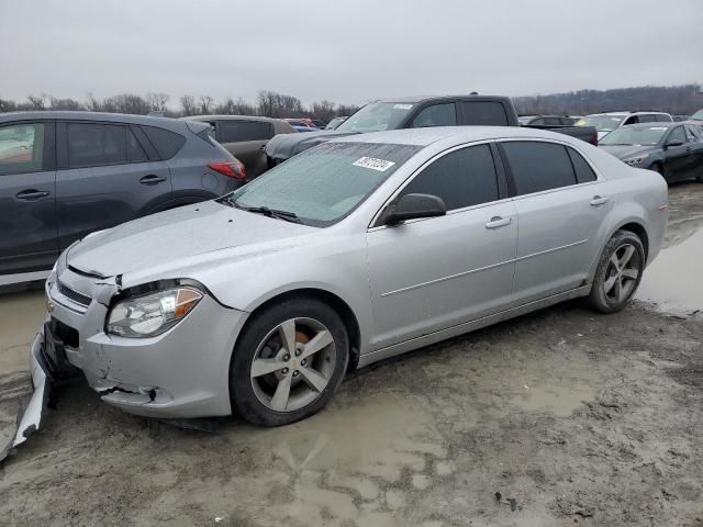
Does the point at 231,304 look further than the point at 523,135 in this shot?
No

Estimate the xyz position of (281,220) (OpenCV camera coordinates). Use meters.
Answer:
(-0.43, -0.26, 3.52)

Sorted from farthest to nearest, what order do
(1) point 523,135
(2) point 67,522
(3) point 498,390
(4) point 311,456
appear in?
1. (1) point 523,135
2. (3) point 498,390
3. (4) point 311,456
4. (2) point 67,522

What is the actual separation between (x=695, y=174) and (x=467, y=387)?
469 inches

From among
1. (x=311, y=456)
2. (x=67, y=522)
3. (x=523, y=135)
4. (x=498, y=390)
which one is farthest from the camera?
(x=523, y=135)

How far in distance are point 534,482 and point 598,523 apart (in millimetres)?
326

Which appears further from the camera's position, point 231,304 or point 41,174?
point 41,174

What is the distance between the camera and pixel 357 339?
3373 millimetres

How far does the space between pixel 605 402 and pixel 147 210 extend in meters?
4.24

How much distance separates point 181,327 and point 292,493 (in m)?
0.93

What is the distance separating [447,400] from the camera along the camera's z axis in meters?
3.46

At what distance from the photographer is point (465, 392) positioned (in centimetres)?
355

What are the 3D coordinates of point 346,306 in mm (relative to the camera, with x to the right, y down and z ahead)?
(-28, 246, 3273)

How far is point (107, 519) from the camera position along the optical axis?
2445mm

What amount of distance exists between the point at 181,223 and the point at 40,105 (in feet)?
123

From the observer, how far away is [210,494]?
261 cm

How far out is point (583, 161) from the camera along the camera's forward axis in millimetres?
4633

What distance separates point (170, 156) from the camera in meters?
5.73

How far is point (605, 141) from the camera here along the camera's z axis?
12.8 m

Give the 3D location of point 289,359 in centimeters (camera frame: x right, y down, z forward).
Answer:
(-33, 51, 308)

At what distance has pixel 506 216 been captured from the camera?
3.95 metres

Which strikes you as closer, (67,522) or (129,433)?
(67,522)

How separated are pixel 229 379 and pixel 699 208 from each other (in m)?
10.2
